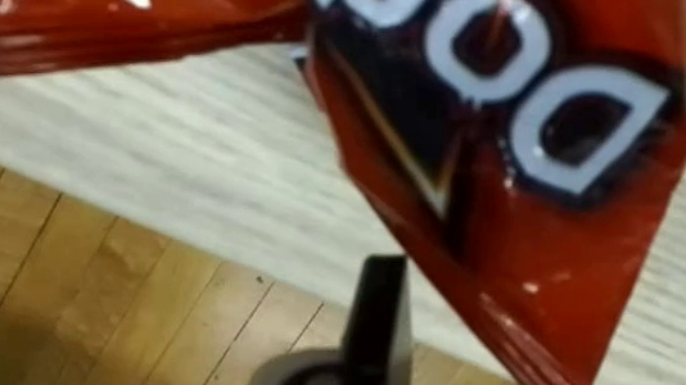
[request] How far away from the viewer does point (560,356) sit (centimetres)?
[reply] 14.7
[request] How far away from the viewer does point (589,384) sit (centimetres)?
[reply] 15.1
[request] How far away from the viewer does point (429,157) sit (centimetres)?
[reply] 12.9
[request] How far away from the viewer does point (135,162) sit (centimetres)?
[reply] 18.9
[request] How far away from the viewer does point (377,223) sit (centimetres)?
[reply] 19.1
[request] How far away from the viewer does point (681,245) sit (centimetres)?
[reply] 18.7
